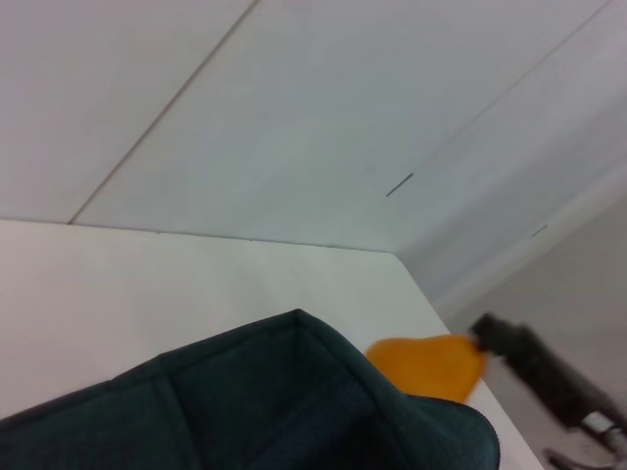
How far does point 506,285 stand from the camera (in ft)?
4.915

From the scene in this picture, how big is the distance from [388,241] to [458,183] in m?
0.133

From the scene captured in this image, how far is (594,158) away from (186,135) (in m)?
0.800

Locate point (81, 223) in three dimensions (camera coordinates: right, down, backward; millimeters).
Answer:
(-174, -11, -464)

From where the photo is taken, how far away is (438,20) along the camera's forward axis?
46.1 centimetres

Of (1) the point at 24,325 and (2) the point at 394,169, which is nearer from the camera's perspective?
(1) the point at 24,325

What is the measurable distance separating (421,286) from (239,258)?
65.2cm

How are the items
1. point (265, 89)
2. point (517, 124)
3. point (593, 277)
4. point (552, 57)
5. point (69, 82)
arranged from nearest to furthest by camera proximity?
point (69, 82) → point (265, 89) → point (552, 57) → point (517, 124) → point (593, 277)

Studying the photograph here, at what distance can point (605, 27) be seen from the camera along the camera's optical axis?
609mm

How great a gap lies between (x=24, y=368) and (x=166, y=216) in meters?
0.191

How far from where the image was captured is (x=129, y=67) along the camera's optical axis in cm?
35.6

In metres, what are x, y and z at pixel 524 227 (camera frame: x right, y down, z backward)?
(0.423, -0.020, -1.172)

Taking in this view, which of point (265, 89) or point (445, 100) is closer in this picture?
point (265, 89)

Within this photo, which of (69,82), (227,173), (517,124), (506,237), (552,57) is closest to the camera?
(69,82)

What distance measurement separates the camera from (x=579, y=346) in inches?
56.00

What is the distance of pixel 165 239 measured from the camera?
0.530m

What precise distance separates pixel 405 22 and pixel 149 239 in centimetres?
27.3

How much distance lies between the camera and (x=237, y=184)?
0.526 m

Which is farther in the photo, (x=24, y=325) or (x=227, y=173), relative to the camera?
(x=227, y=173)

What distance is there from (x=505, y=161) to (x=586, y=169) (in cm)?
31.7

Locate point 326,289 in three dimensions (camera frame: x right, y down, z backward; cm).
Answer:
(2.2, 6.0, -69.0)

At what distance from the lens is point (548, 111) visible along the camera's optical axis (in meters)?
0.726

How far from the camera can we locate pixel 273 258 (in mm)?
646
